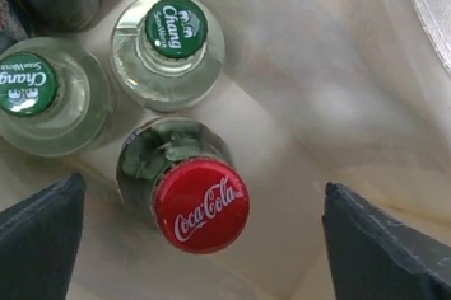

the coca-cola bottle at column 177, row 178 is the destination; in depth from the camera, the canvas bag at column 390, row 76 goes closer
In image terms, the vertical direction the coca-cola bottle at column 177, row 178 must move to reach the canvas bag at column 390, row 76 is up.
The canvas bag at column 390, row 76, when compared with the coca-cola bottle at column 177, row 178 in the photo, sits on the right.
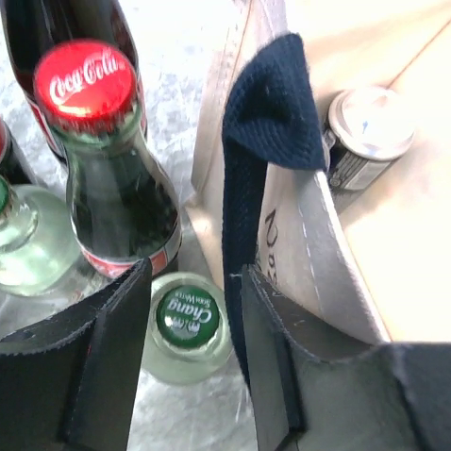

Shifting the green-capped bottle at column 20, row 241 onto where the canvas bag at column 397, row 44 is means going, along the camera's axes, 0.201 m to the right, 0.107 m up and 0.011 m forward.
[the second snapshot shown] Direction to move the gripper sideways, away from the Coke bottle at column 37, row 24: right.
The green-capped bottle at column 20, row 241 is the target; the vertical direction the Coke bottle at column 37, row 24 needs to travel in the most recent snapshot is down.
